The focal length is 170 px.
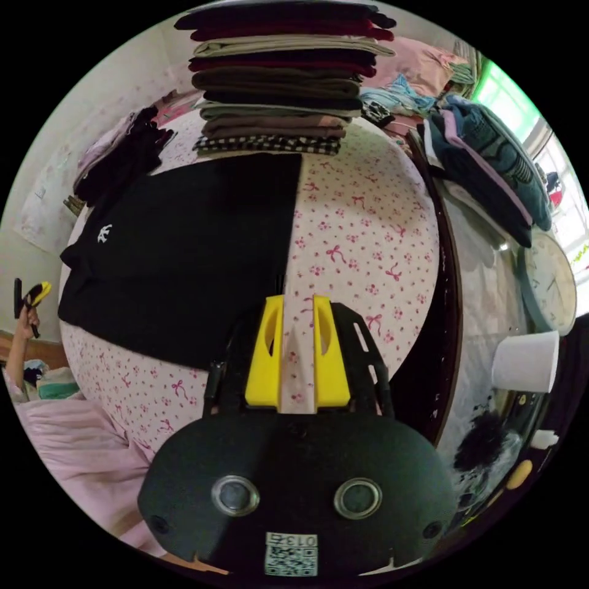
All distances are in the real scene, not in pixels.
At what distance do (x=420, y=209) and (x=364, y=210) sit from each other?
0.172 meters

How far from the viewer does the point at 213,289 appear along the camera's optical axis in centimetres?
27.8

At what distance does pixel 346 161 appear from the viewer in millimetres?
362

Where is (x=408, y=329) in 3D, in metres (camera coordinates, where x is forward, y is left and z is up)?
(0.269, -0.205, -0.056)

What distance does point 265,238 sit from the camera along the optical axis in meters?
0.301

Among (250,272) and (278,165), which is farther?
(278,165)

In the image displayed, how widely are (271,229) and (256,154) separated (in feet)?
0.892

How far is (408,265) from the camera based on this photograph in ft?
0.971

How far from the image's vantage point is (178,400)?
240mm

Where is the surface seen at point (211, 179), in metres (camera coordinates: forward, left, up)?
(0.340, 0.211, 0.299)

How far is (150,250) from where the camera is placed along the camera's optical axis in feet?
0.972

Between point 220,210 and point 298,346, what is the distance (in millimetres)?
315

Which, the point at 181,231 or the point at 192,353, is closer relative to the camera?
the point at 192,353

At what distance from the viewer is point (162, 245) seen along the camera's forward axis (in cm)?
29.9

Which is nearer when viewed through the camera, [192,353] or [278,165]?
[192,353]

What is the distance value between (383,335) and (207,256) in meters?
0.348

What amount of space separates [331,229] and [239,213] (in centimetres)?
18.8

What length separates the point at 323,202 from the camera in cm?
32.6

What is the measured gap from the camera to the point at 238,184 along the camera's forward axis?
0.333 meters

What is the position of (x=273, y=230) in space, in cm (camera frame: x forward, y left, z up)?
(30.5, 4.2, 12.6)

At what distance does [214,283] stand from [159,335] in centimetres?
15.0
